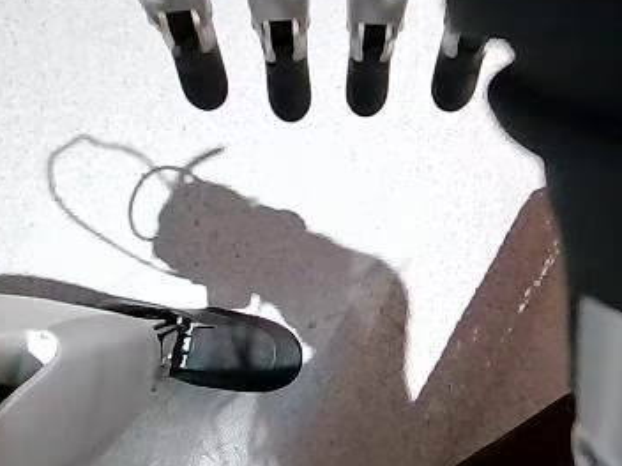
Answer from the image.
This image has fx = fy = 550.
What depth does the camera see the spot at pixel <106, 113> at? Measure in m.
0.523 metres

Quick one: depth of the spot at pixel <151, 60>? Measure in m.
0.532 metres

What is the depth value of the spot at pixel <135, 228>? Measure in m.
0.518 metres

